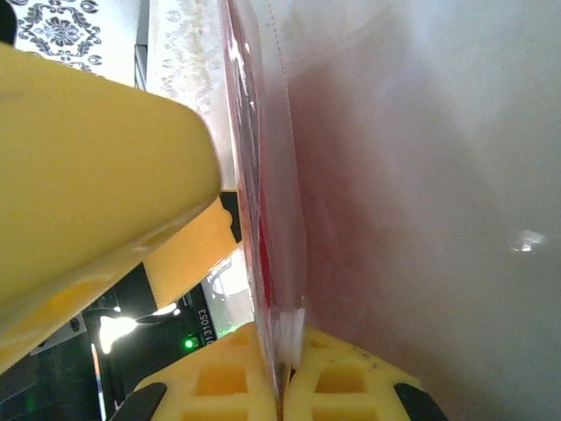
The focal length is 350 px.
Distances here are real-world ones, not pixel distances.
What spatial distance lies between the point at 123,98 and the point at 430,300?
0.072 m

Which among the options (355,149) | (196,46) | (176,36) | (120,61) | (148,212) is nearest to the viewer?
(148,212)

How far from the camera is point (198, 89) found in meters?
0.202

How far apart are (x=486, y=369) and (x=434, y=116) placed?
5.1 centimetres

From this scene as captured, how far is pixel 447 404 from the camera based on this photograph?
7.7 centimetres

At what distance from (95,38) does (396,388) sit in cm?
41.7

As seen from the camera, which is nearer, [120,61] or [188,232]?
[188,232]

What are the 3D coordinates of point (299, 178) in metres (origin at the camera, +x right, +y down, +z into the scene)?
(0.006, -0.012, 0.118)

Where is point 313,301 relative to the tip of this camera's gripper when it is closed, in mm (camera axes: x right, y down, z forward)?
(11, -4, 29)

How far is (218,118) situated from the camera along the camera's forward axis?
180 mm

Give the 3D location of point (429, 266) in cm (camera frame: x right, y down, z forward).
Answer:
(3.3, 1.1, 7.6)

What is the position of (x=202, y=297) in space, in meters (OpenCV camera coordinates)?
(-0.062, 0.066, 0.273)

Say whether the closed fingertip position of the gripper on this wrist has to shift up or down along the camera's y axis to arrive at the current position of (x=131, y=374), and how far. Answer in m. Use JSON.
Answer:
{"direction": "down", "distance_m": 0.075}

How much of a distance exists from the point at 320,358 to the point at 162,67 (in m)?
0.270

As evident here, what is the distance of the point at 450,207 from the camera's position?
69 millimetres

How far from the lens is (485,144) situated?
6.1cm

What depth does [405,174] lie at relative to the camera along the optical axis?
78mm

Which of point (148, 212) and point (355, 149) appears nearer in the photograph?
point (148, 212)

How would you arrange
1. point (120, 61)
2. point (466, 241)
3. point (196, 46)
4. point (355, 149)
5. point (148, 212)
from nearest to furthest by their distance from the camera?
point (148, 212), point (466, 241), point (355, 149), point (196, 46), point (120, 61)

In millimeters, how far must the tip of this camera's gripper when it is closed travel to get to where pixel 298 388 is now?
33

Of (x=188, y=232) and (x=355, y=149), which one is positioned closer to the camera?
(x=355, y=149)

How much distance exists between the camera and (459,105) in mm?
64

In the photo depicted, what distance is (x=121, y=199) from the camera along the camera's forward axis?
42 millimetres

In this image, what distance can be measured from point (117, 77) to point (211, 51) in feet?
0.940

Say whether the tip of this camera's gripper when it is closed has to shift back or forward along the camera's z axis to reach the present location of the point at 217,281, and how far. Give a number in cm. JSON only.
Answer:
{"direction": "forward", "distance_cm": 13.7}

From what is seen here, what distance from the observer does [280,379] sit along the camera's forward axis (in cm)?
6.7

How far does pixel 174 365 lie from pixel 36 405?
7.58 inches
